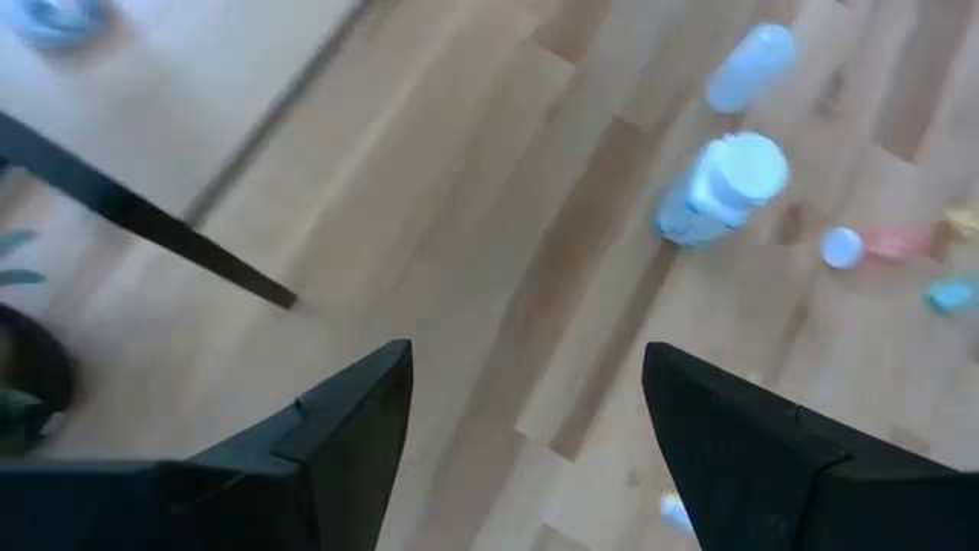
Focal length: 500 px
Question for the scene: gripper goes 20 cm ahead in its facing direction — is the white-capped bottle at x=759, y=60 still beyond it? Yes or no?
yes
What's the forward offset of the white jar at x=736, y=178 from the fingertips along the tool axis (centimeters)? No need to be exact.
18 cm ahead.
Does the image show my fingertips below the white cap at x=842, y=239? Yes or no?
Yes.
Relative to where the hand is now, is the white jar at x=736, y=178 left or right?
Right for the white jar at x=736, y=178.
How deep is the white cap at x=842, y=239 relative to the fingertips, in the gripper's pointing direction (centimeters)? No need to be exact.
Around 24 cm to go.
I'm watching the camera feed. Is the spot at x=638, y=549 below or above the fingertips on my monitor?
The spot at x=638, y=549 appears below the fingertips in the 2D image.
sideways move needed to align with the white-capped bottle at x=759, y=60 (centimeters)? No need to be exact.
For the white-capped bottle at x=759, y=60: 16 cm to the right.
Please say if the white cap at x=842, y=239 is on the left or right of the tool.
Hmm, right.
